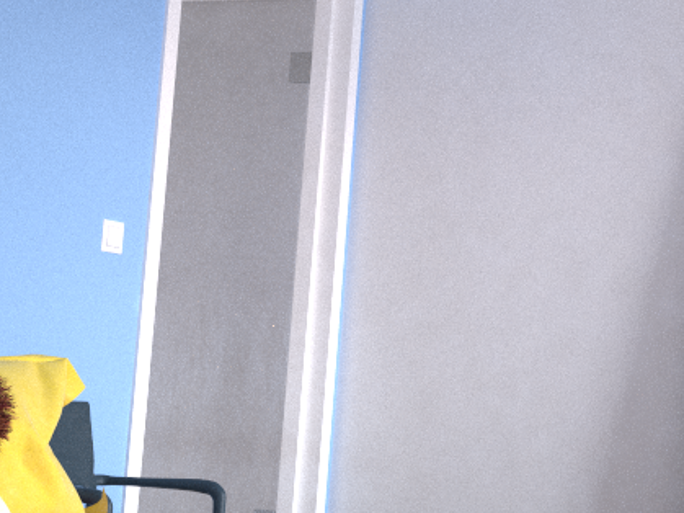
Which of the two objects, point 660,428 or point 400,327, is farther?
point 400,327

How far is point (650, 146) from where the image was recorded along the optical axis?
4328 mm

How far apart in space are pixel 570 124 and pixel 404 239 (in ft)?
2.19

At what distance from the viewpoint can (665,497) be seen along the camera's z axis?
419 cm

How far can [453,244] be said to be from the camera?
15.2ft

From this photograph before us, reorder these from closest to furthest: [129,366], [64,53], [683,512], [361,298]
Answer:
[64,53], [129,366], [683,512], [361,298]

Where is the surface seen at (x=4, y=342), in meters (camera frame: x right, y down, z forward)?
(-0.77, 0.20, 3.44)

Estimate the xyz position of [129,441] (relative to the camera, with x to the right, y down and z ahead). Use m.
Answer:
(-0.54, 0.48, 3.83)

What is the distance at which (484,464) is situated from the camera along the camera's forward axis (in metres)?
4.49

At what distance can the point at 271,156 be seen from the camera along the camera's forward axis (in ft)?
15.9

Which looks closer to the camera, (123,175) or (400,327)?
(123,175)

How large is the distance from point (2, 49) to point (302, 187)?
5.01 ft

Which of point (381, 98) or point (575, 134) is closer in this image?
point (575, 134)

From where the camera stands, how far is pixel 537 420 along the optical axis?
4.41 metres

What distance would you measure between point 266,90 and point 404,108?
1.55 feet

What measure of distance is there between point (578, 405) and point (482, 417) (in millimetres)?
322

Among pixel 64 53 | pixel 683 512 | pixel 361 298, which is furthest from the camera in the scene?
pixel 361 298

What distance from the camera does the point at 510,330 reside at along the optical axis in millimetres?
4490

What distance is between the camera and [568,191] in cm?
444

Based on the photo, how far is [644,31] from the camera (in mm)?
4381

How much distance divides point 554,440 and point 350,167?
1.13 meters

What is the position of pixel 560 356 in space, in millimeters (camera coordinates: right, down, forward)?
(672, 309, 4399)

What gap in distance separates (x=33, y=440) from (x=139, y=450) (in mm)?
1453
